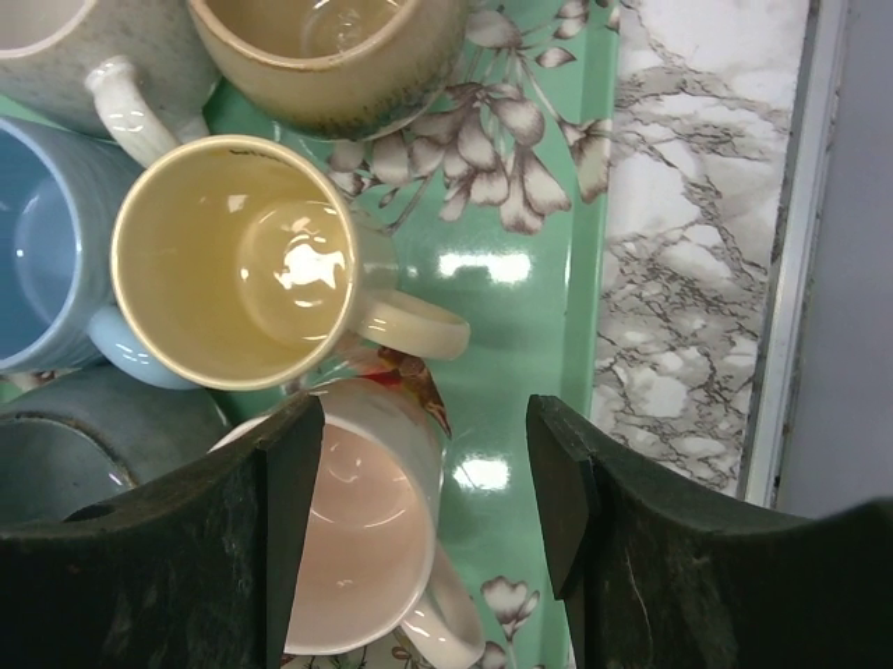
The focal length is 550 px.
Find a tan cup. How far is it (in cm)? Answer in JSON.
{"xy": [243, 254], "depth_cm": 25.6}
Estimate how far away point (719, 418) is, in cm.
27.2
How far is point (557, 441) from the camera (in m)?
0.112
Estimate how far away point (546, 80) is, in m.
0.257
